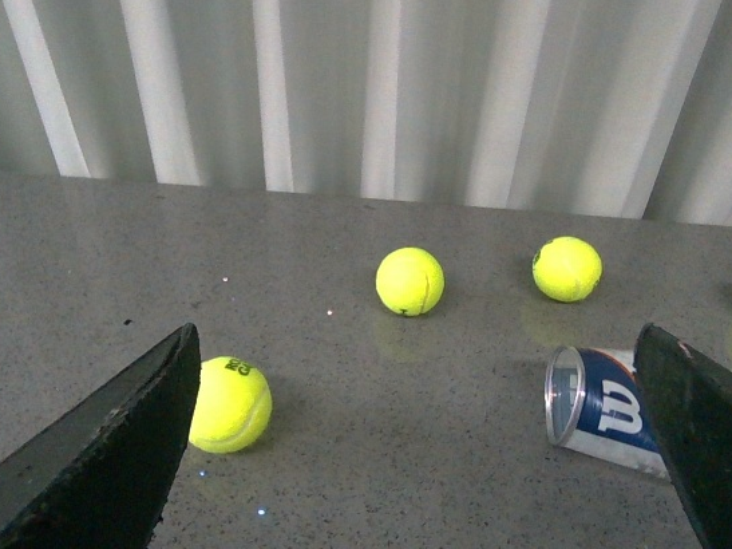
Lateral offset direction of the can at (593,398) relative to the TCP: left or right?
Looks like right.
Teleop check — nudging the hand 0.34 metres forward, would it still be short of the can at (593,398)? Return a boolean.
False
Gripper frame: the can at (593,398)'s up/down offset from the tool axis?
About 0.214 metres down.
